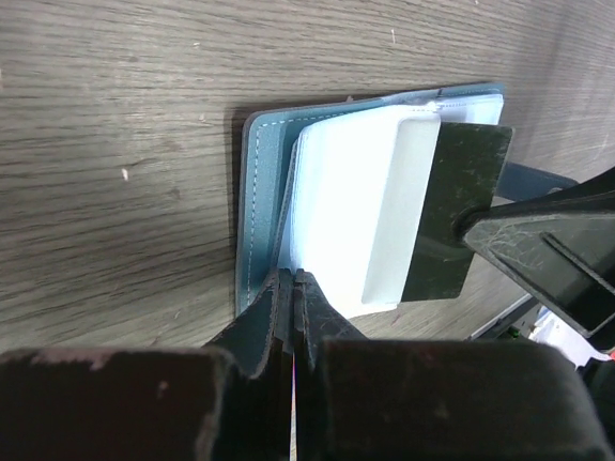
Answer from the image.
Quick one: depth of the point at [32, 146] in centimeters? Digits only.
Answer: 8.7
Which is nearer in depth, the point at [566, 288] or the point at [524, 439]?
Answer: point at [524, 439]
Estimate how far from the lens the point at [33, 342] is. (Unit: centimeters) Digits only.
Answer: 10.3
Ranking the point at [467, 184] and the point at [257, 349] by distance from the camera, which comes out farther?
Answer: point at [467, 184]
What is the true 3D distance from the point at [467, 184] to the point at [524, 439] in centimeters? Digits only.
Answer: 16.2
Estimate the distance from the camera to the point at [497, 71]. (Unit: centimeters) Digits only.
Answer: 21.1
